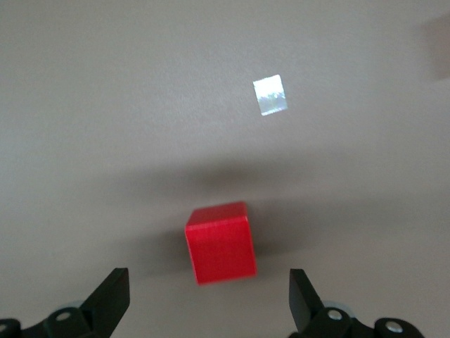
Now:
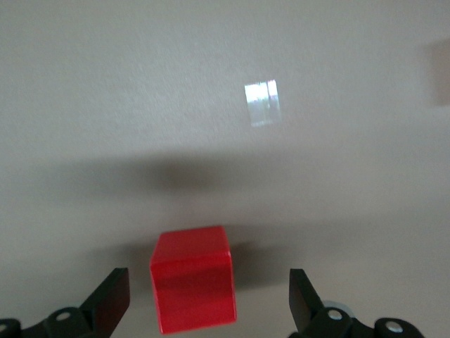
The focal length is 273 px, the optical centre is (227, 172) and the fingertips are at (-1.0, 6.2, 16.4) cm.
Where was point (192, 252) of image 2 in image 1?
[217, 219]
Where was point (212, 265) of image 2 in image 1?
[234, 229]
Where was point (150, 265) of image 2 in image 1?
[185, 231]
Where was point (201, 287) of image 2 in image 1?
[225, 246]
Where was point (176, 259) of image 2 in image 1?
[204, 224]
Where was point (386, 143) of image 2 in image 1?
[387, 119]
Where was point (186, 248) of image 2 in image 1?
[213, 217]
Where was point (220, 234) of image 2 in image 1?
[241, 205]
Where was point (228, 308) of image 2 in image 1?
[249, 263]
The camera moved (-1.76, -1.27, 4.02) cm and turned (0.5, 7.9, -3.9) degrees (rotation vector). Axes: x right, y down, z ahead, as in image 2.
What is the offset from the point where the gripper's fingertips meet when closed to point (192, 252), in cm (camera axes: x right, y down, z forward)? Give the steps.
Match in image 1: (217, 219)
Lens distortion: small
With the camera's turn undone = (217, 219) rotated by (-0.5, -7.9, 3.9) degrees = (176, 220)
Parallax in y = 220 − 252 = -32 px
Pixels from centre = 220 − 172 = 48 px
Depth = (focal length × move down − pixels from centre × move ahead) ÷ parallax = (273 × (-1.27) − 48 × 4.02) ÷ (-32) = (-346.71 − 192.96) ÷ (-32) = -539.67 ÷ (-32) = 16.9 cm
Right of the camera = (x − centre x) × depth ÷ focal length = (192 − 227) × 16.9 ÷ 273 = -2.2 cm
Down from the camera = (y − centre y) × depth ÷ focal length = (252 − 172) × 16.9 ÷ 273 = 5.0 cm
From the fingertips = (right, down, depth) − fingertips = (-2.2, 5.0, 16.9) − (-1.0, 6.2, 16.4) = (-1.2, -1.2, 0.5) cm
Between the fingers? maybe
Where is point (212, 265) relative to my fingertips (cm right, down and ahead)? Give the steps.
Match in image 1: (234, 229)
Lens distortion: small
With the camera's turn undone = (234, 229) rotated by (-0.5, -7.9, 3.9) degrees = (192, 231)
Parallax in y = 231 − 265 = -34 px
Pixels from centre = 231 − 172 = 59 px
Depth = (focal length × move down − pixels from centre × move ahead) ÷ parallax = (273 × (-1.27) − 59 × 4.02) ÷ (-34) = (-346.71 − 237.18) ÷ (-34) = -583.89 ÷ (-34) = 17.2 cm
Right of the camera = (x − centre x) × depth ÷ focal length = (212 − 227) × 17.2 ÷ 273 = -0.9 cm
Down from the camera = (y − centre y) × depth ÷ focal length = (265 − 172) × 17.2 ÷ 273 = 5.9 cm
From the fingertips = (right, down, depth) − fingertips = (-0.9, 5.9, 17.2) − (-1.0, 6.2, 16.4) = (0.1, -0.3, 0.8) cm
Between the fingers? maybe
